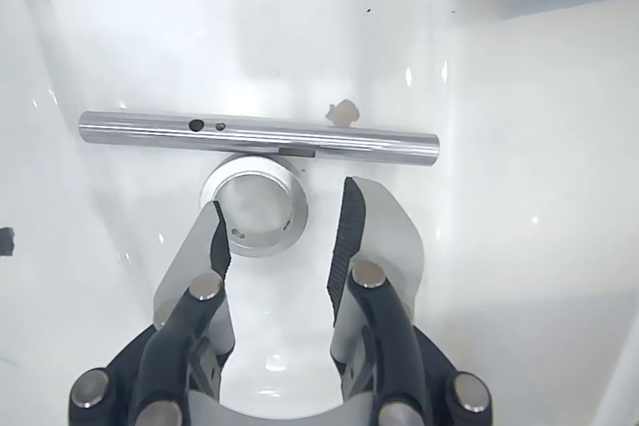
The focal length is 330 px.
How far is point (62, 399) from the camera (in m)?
0.22
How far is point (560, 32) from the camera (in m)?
0.14
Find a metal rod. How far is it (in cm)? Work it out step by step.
Location: (257, 139)
Edges: (78, 125), (439, 147)
Size in pixels = sqrt((439 - 78)**2 + (147 - 125)**2) = 362 px
Physical size ~ 16.5 cm
Distance = focal length * physical size / size in pixels = 330 * 16.5 / 362 = 15.0 cm
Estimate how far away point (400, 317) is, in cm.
7.7
